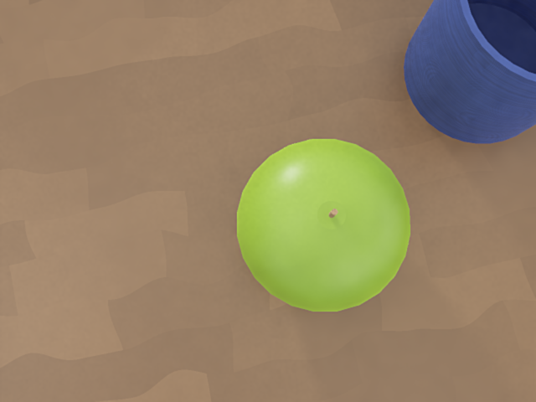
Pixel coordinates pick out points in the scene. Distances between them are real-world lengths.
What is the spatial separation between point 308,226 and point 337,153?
0.119ft

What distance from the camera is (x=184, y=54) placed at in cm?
31.2

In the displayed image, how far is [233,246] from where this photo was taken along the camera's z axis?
296 mm

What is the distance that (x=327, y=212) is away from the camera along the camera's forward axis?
0.223 metres

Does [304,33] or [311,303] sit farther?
[304,33]

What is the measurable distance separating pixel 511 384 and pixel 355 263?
5.15 inches

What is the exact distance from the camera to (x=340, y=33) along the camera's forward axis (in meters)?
0.314

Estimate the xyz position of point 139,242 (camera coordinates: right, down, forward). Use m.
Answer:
(-0.070, 0.023, 0.297)

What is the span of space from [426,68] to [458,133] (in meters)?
0.045

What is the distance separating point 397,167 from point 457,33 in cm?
9.0

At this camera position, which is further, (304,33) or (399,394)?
(304,33)

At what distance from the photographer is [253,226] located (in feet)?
0.773

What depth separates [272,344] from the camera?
0.289 metres

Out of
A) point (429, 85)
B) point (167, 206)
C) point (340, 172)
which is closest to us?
point (340, 172)

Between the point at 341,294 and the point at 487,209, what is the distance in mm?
118

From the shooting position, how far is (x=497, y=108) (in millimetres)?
251

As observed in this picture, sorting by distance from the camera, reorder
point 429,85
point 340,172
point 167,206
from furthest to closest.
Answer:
point 167,206 → point 429,85 → point 340,172

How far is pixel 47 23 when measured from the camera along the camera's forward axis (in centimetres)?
31.5

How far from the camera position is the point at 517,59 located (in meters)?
0.308

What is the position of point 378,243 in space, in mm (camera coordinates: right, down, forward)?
(46, 18, 227)

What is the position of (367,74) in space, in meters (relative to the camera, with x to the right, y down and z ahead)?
(0.057, -0.072, 0.311)

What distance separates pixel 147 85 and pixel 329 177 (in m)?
0.137
